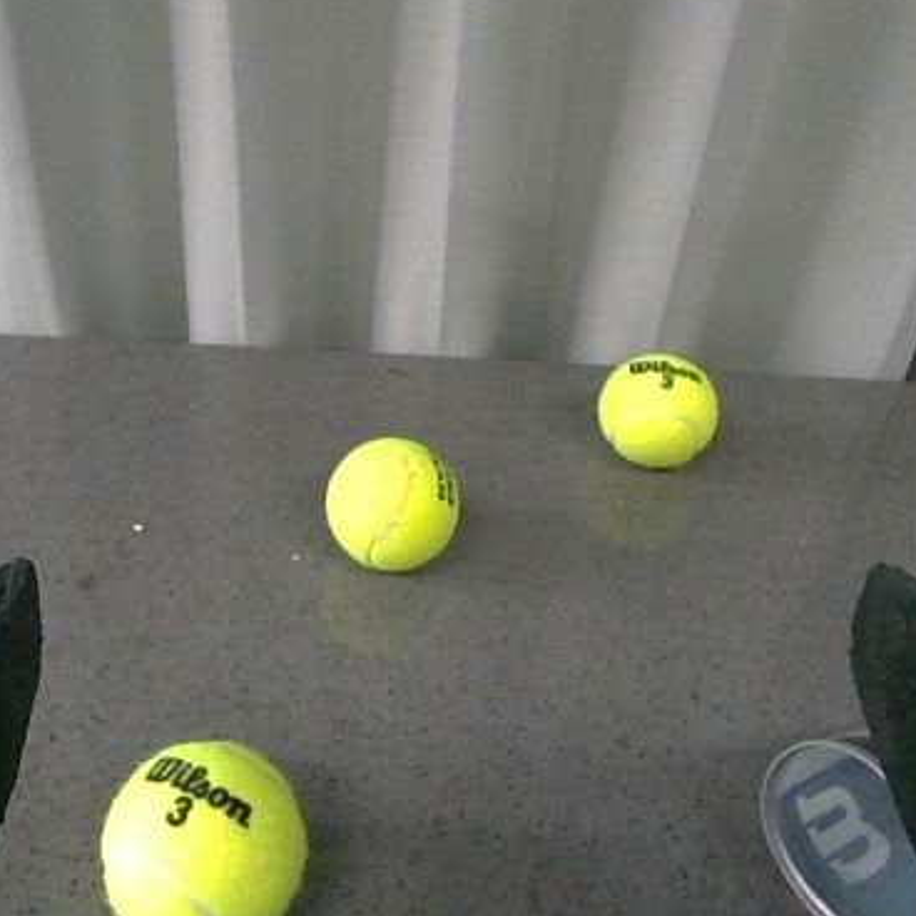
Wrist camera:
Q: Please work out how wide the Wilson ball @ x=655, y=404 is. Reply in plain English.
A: That'd be about 6.8 centimetres.
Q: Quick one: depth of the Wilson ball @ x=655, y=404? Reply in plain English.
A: About 57.3 centimetres from the camera.
